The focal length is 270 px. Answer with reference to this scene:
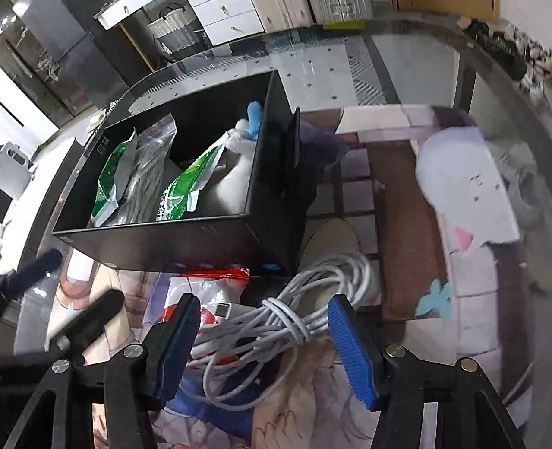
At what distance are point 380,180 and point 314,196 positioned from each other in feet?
0.16

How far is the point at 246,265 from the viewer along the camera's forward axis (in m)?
0.15

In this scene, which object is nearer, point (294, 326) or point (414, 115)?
point (294, 326)

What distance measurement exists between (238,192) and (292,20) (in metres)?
1.53

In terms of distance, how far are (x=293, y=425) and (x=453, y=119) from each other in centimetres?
26.5

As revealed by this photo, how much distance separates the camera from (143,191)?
0.18m

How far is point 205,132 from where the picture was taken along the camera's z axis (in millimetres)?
207

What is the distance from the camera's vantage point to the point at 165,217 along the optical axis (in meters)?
0.17

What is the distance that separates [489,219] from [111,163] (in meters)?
0.28

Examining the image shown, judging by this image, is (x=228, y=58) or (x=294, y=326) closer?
(x=294, y=326)

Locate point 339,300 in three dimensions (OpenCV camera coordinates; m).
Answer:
(0.027, 0.032, 0.106)

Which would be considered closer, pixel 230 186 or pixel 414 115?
pixel 230 186

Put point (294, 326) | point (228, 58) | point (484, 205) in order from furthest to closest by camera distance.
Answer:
point (228, 58) > point (484, 205) > point (294, 326)

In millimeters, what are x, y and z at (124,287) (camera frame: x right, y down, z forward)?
(-129, 53, 196)

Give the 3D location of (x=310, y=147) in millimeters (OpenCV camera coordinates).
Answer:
(29, -64, 212)

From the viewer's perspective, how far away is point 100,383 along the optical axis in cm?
5.8

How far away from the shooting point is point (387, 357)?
70 millimetres

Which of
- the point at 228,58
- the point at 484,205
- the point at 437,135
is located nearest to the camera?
the point at 484,205

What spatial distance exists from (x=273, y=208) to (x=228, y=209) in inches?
1.26

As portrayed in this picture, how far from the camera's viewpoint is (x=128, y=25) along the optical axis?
127.8cm

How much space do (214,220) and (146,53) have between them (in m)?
2.15

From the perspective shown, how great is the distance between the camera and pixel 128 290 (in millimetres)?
193

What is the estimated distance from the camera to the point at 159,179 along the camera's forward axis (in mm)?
193
